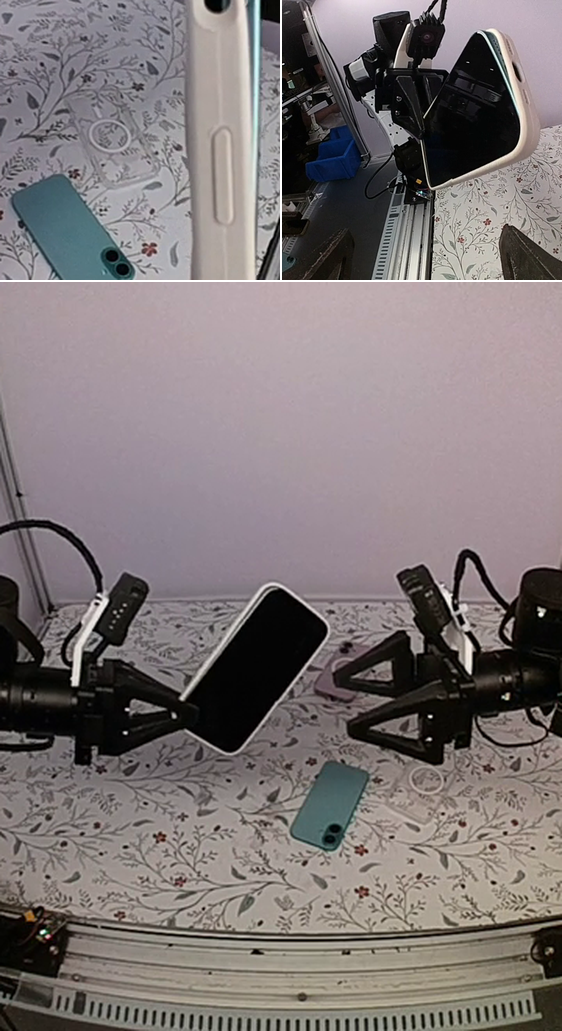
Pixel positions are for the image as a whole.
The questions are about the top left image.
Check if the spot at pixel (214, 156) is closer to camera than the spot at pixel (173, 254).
Yes.

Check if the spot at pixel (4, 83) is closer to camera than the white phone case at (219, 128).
No.

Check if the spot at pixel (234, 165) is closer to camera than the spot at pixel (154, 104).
Yes.

